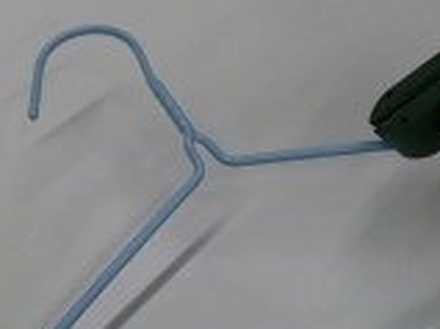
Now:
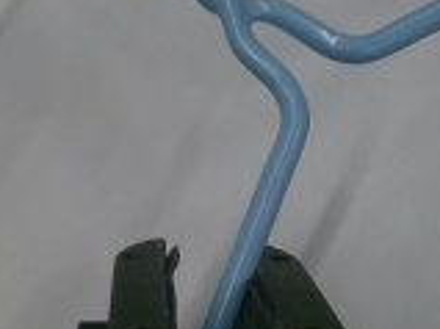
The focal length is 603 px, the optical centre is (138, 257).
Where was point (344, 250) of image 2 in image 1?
[224, 265]
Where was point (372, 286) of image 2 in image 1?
[232, 282]
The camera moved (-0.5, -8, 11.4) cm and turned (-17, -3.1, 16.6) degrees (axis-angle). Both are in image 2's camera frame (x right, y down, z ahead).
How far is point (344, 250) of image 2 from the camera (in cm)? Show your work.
Match in image 1: (224, 265)
Lens distortion: small
With the camera's turn undone = (224, 265) rotated by (17, 3.1, -16.6) degrees = (234, 51)
Parallax in y = 51 - 250 = -199 px
Pixels from centre = 51 - 257 = -206 px
Depth = (focal length * move down - pixels from centre * move ahead) / parallax = (603 * (-8) - (-206) * 11.4) / (-199) = (-4824 - (-2348.4)) / (-199) = -2475.6 / (-199) = 12.4 cm
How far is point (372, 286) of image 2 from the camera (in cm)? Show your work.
Match in image 1: (232, 282)
Lens distortion: small
With the camera's turn undone = (232, 282) rotated by (17, 3.1, -16.6) degrees = (247, 67)
Parallax in y = 67 - 286 = -219 px
Pixels from centre = 67 - 257 = -190 px
Depth = (focal length * move down - pixels from centre * move ahead) / parallax = (603 * (-8) - (-190) * 11.4) / (-219) = (-4824 - (-2166)) / (-219) = -2658 / (-219) = 12.1 cm
